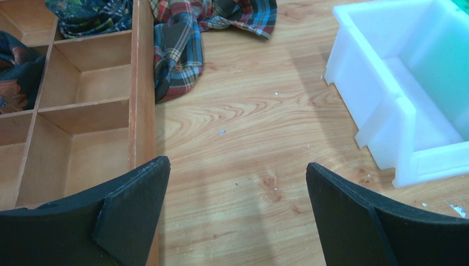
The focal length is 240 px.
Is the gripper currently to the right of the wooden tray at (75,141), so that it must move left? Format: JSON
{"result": true}
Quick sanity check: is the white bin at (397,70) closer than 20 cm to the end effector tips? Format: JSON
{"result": false}
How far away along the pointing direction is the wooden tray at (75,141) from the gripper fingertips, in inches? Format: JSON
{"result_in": 2.6}
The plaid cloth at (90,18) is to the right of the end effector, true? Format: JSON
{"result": false}
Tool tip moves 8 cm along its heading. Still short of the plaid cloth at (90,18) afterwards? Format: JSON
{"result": true}
